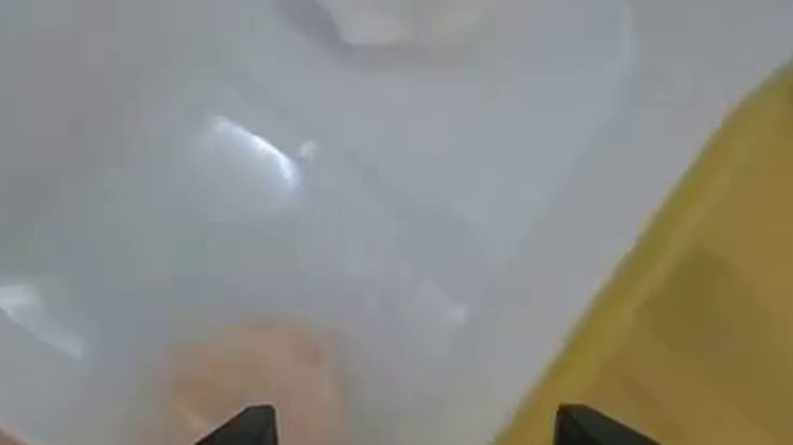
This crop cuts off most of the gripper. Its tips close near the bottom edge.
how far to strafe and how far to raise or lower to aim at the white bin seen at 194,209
left: 2.1 inches, up: 0.7 inches
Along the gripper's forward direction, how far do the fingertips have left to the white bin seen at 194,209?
3.7 inches
